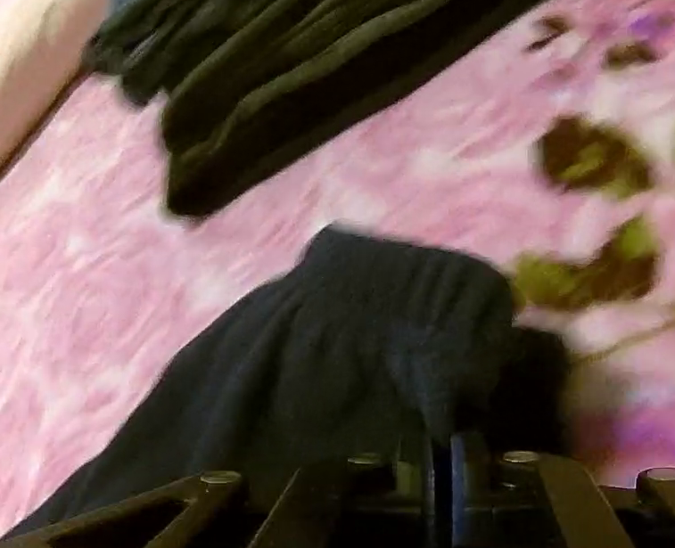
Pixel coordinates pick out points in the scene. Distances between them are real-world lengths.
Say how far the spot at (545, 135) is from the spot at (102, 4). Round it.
60 centimetres
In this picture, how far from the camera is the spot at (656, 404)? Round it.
19 centimetres
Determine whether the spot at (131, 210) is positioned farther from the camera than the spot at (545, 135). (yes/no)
yes
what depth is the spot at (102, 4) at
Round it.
69 centimetres
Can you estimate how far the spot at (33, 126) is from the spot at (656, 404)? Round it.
70 centimetres
